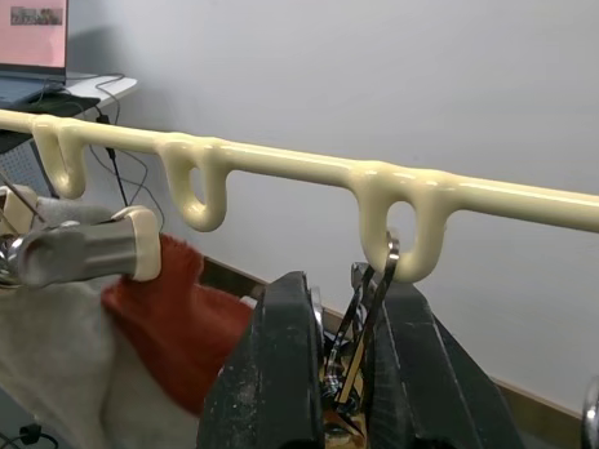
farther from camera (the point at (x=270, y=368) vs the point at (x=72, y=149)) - The point at (x=72, y=149).
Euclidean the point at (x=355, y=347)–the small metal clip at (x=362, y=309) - 0.6 centimetres.
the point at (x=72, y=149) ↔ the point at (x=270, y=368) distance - 7.5 centimetres.
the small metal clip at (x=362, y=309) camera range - 8.3 centimetres.
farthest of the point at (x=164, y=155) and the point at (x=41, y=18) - The point at (x=41, y=18).
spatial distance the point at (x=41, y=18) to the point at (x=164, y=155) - 114.0 centimetres.
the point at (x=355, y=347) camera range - 8.1 centimetres.
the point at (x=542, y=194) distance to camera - 7.2 centimetres.
